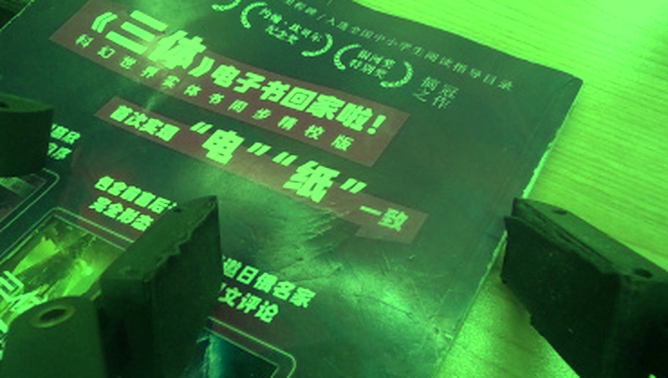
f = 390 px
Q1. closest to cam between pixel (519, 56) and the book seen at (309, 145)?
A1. book seen at (309, 145)

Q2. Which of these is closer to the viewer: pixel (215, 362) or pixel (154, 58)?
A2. pixel (215, 362)

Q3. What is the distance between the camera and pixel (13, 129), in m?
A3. 0.104

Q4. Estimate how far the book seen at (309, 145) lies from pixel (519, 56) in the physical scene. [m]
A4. 0.087

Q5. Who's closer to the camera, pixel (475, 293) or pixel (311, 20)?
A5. pixel (475, 293)

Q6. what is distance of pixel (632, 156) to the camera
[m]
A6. 0.119

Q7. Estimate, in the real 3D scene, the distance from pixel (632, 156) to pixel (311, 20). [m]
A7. 0.117

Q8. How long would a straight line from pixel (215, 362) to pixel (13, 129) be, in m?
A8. 0.083

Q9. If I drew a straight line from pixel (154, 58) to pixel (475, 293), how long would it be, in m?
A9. 0.132

